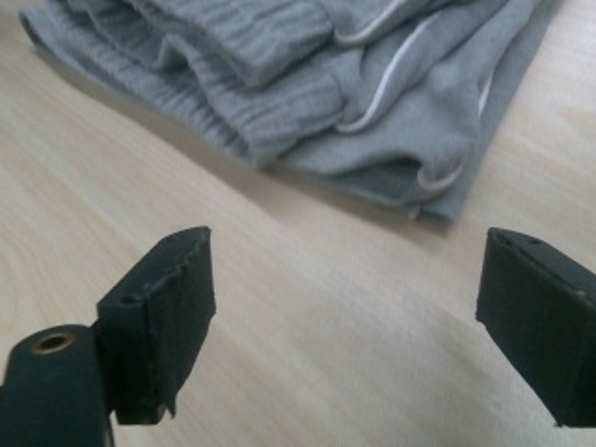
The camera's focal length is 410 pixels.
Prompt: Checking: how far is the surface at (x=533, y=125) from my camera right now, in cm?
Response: ~15.9 centimeters.

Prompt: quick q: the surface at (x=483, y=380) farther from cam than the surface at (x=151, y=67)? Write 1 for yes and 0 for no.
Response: 0

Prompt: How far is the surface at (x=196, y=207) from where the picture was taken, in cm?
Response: ~16.3 centimeters.

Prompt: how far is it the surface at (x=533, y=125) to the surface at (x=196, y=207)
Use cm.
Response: ~13.9 centimeters.

